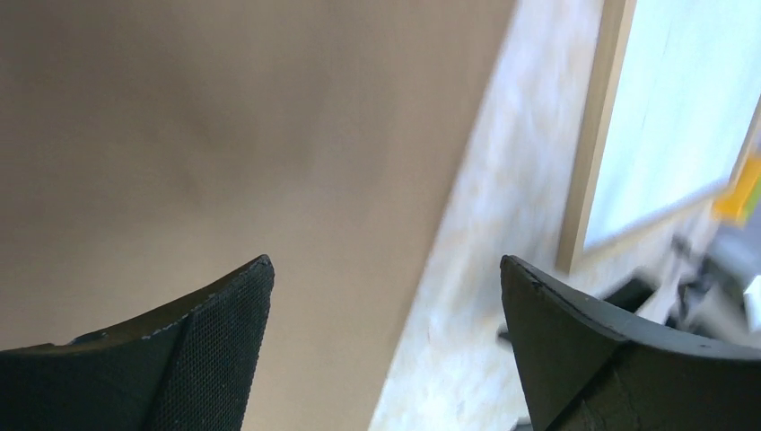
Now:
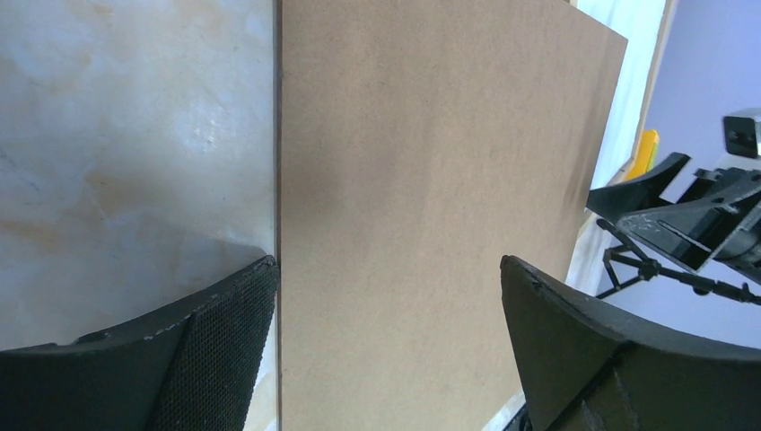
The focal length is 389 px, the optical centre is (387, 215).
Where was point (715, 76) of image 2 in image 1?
out of view
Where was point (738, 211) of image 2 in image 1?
out of view
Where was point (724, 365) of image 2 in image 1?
on the gripper
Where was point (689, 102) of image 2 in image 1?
out of view
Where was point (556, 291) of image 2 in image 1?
on the gripper
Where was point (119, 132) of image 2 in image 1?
out of view
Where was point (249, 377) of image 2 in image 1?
on the gripper
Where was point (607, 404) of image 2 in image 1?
on the gripper
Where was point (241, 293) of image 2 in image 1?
on the gripper
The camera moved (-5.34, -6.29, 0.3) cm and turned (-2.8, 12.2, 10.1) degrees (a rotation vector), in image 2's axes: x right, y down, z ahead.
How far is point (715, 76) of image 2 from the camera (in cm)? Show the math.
In image 1: out of view, so can't triangulate
Depth by eye: about 68.4 cm
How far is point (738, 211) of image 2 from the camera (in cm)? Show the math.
In image 1: out of view, so can't triangulate
Depth by eye: about 32.6 cm
